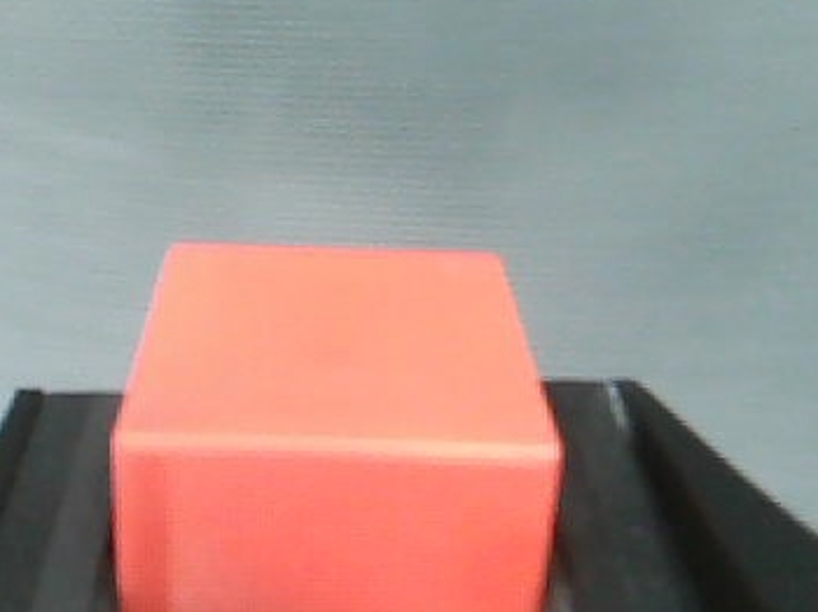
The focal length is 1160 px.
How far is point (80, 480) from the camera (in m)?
0.10
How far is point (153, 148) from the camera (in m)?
0.19
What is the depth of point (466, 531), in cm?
9.2
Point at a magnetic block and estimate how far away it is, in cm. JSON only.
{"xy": [337, 447], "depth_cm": 9.0}
